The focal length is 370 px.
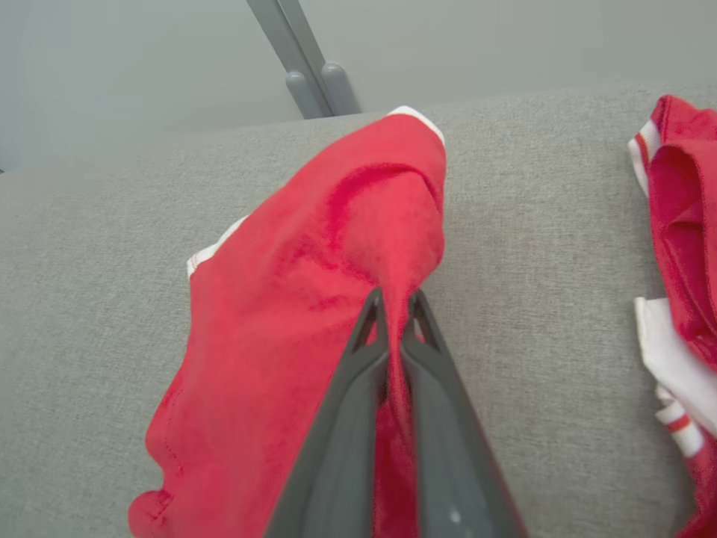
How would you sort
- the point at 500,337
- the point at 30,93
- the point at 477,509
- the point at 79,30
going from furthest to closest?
the point at 30,93, the point at 79,30, the point at 500,337, the point at 477,509

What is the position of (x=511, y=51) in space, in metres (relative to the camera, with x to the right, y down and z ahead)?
(0.222, -0.314, 0.515)

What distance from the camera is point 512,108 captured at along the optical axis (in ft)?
0.838

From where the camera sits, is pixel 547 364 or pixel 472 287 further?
pixel 472 287

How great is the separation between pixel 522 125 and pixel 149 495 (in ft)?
0.971

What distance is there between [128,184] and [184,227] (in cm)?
11.7

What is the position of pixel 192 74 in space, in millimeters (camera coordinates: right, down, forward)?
(-296, -348, 669)

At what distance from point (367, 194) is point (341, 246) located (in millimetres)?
21

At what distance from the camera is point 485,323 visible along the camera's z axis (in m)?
0.179

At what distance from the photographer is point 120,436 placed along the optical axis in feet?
0.708

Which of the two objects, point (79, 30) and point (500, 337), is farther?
point (79, 30)

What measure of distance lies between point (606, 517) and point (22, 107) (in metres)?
1.181

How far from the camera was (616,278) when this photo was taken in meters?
0.169

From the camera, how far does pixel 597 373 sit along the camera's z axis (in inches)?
6.01

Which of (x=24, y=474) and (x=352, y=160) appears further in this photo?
(x=24, y=474)

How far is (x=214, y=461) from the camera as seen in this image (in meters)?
0.156

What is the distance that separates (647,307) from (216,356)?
0.187 meters

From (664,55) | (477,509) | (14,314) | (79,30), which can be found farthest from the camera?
(79,30)

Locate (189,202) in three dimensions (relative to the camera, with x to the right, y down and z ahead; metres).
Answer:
(-0.137, -0.054, 0.308)

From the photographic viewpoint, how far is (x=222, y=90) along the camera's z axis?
0.689 metres

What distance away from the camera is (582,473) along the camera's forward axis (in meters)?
0.139

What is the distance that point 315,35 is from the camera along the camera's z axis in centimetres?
56.0

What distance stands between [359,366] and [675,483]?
5.63 inches
